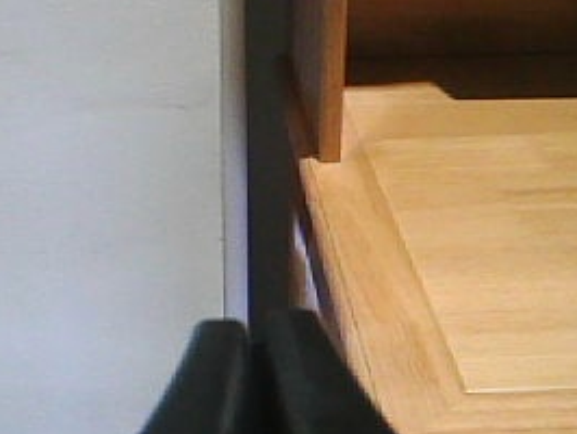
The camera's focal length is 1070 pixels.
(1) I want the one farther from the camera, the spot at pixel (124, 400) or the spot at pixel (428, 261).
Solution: The spot at pixel (124, 400)
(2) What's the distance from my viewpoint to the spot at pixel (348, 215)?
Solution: Approximately 26.5 inches
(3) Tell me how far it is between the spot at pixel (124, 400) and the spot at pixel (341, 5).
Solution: Approximately 13.5 inches
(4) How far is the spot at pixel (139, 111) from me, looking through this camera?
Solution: Approximately 28.3 inches
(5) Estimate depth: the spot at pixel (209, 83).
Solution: Approximately 28.0 inches
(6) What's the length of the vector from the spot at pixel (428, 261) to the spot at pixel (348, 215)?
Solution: Approximately 2.9 inches
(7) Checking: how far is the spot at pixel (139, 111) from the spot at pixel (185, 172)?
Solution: Approximately 2.1 inches
